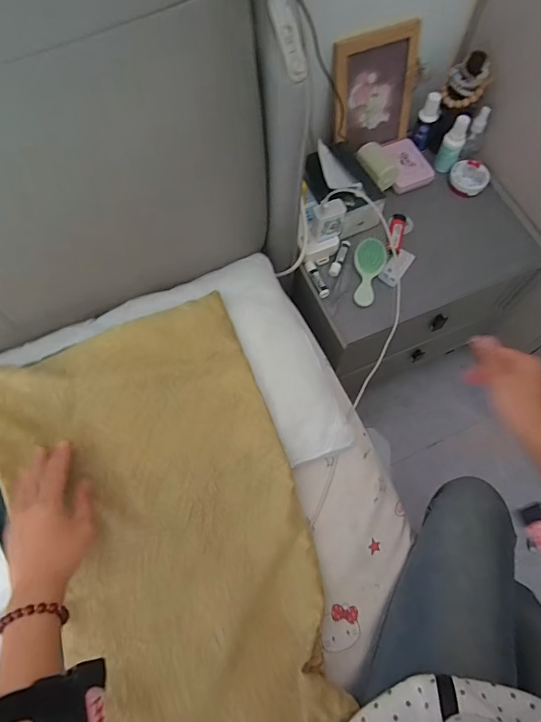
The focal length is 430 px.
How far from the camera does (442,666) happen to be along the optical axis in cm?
40.2

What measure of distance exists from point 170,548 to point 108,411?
0.184 metres

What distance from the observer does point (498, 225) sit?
2.542ft

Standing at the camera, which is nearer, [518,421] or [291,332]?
[518,421]

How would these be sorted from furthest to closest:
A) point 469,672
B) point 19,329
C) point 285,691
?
point 19,329, point 285,691, point 469,672

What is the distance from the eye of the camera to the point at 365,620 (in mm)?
509

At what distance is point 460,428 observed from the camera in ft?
3.423

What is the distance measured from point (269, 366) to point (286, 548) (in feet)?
0.739

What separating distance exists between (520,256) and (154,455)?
705 mm

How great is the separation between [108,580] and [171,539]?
0.086 metres

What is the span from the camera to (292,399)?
53.8 cm

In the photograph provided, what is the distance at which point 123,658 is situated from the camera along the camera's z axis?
0.501 metres

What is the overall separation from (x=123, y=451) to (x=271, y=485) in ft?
0.590

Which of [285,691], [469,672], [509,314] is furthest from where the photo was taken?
[509,314]

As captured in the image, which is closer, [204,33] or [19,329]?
[204,33]

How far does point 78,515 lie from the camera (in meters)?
0.444

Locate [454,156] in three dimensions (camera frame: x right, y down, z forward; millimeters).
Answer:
(336, -372, 780)

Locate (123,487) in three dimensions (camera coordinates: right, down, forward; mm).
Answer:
(-171, 148, 506)

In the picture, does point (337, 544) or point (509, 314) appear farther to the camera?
point (509, 314)

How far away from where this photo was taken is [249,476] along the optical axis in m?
0.525

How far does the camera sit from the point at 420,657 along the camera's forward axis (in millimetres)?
416

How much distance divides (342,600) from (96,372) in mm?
402

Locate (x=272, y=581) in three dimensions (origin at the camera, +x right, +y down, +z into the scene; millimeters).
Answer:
(3, 271, 522)
